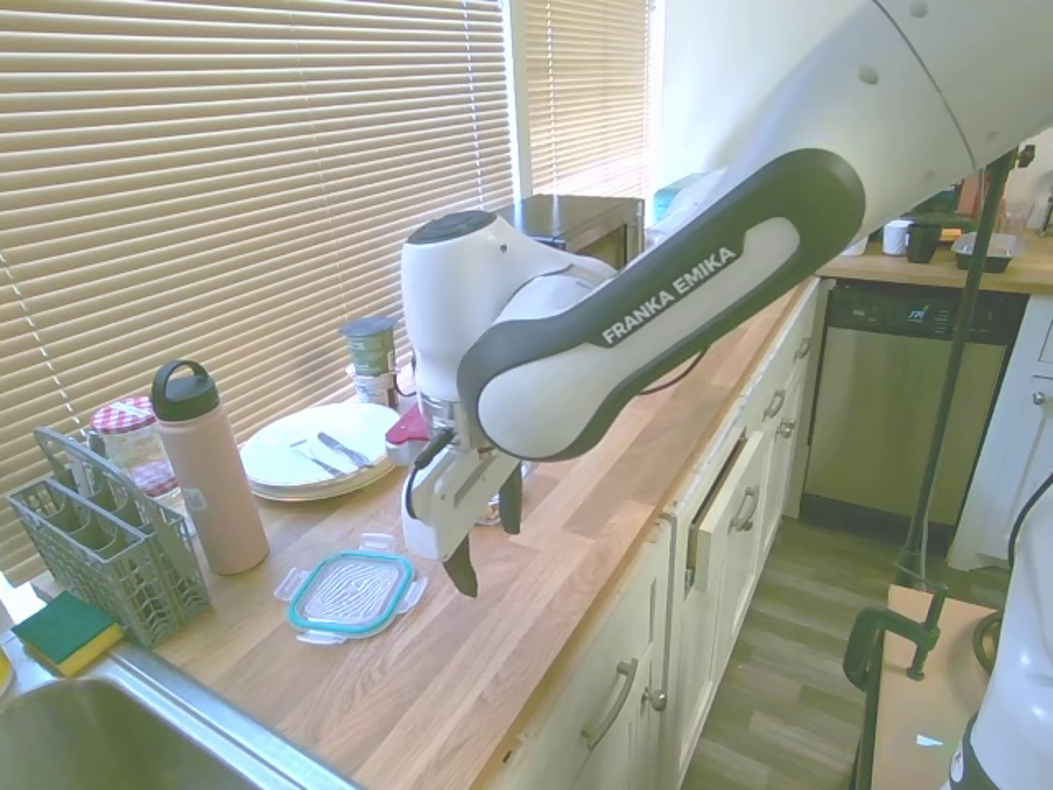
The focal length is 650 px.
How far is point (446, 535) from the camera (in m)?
0.526
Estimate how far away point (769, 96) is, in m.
0.367
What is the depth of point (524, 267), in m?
0.461
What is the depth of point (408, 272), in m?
0.466
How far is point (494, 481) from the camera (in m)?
0.589
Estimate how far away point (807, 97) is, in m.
0.332
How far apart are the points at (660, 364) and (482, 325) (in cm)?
15.7
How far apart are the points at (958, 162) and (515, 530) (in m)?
0.495
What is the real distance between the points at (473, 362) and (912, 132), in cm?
26.1
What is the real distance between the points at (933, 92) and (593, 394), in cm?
22.2
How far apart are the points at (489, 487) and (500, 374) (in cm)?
22.2
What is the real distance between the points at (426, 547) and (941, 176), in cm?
42.0
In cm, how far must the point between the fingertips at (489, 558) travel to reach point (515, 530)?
4.2
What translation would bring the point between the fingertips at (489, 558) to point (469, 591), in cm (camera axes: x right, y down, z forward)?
-1.7, 2.1, -4.0
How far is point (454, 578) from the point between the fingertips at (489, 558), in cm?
5.5
